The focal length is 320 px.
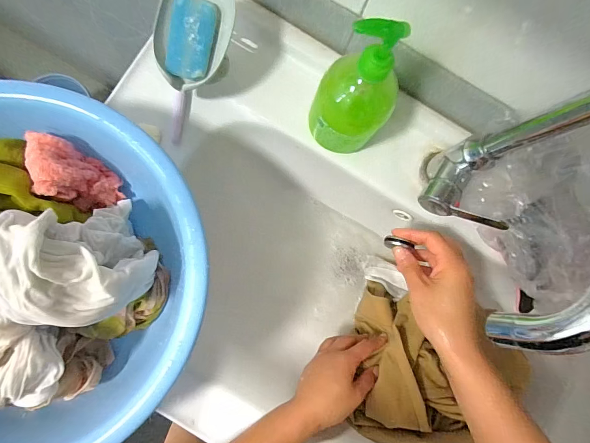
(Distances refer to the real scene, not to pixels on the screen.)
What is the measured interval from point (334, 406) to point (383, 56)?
358 mm

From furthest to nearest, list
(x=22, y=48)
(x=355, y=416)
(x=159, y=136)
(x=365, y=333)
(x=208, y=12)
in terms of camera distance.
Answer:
(x=22, y=48), (x=365, y=333), (x=355, y=416), (x=159, y=136), (x=208, y=12)

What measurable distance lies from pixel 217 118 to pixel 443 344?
362mm

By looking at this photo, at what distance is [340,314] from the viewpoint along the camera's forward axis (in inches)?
19.72

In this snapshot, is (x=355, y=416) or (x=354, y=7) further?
(x=355, y=416)

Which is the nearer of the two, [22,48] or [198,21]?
[198,21]

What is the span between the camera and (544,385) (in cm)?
43.7

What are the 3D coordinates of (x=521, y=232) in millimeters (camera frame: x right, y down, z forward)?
(246, 13, 365)

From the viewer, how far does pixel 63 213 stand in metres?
0.297

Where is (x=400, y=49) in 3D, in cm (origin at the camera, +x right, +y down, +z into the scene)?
(11.3, -18.6, 35.8)

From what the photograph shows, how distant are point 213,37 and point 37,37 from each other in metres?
1.101

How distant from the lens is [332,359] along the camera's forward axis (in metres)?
0.395

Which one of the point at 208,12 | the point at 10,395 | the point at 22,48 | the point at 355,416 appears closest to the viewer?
the point at 10,395

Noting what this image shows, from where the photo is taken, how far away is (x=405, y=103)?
1.333 feet

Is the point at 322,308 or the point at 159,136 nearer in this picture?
the point at 159,136

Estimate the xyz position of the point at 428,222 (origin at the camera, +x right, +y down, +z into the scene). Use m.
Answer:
(0.169, 0.003, 0.419)

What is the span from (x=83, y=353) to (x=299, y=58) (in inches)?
16.74

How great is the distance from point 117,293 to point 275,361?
0.268 metres

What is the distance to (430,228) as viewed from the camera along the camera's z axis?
41.9 cm

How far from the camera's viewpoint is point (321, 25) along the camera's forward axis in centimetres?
37.7

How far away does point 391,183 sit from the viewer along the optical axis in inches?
16.51

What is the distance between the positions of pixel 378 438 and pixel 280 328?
18.8 centimetres

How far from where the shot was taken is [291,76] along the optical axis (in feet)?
1.347
